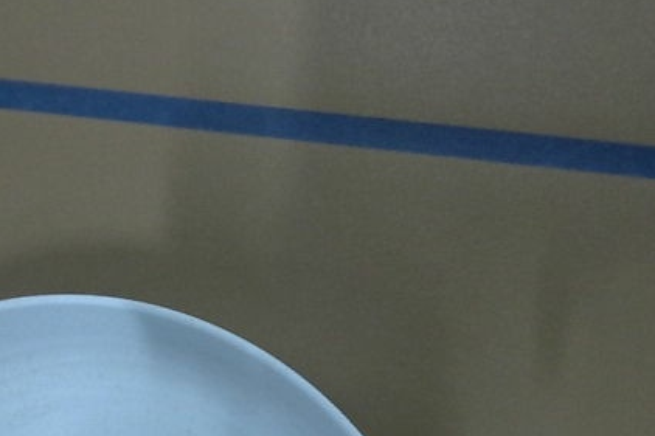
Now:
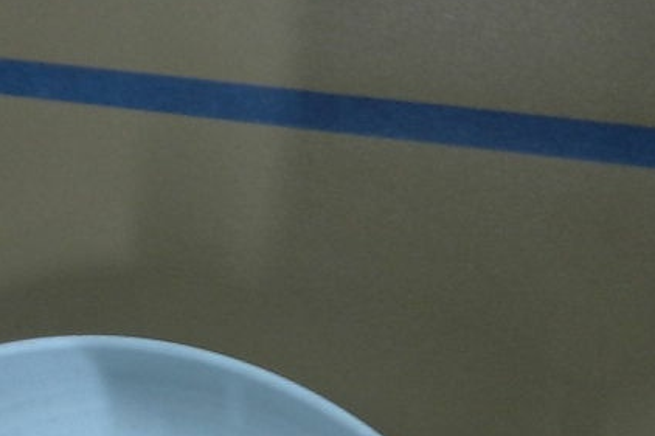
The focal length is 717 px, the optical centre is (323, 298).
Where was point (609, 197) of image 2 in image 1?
[485, 188]
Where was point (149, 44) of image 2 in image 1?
[115, 66]
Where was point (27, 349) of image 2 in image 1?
[12, 311]
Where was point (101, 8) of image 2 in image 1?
[76, 37]
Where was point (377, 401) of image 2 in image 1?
[303, 357]
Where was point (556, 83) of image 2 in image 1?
[442, 97]
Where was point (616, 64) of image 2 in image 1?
[489, 82]
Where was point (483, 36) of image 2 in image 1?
[383, 60]
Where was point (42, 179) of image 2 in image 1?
[27, 177]
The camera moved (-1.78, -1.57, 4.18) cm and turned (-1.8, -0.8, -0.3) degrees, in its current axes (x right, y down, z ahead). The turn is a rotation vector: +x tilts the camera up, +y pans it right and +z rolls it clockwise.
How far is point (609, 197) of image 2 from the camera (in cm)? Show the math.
In image 1: (485, 188)
Lens distortion: small
Without the rotation = (485, 188) rotated by (1.8, 0.8, 0.3) degrees = (497, 165)
Disparity in x = 497 − 609 = -112 px
Pixels from centre = 497 − 323 = 174 px
Depth = (focal length × move right − pixels from centre × move ahead) ÷ disparity = (717 × (-1.78) − 174 × 4.18) ÷ (-112) = (-1276.26 − 727.32) ÷ (-112) = -2003.58 ÷ (-112) = 17.9 cm
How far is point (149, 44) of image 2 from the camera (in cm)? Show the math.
In image 1: (115, 66)
Lens distortion: small
Without the rotation = (115, 66) rotated by (1.8, 0.8, 0.3) degrees = (125, 41)
Disparity in x = 125 − 149 = -24 px
Pixels from centre = 125 − 323 = -198 px
Depth = (focal length × move right − pixels from centre × move ahead) ÷ disparity = (717 × (-1.78) − (-198) × 4.18) ÷ (-24) = (-1276.26 − (-827.64)) ÷ (-24) = -448.62 ÷ (-24) = 18.7 cm
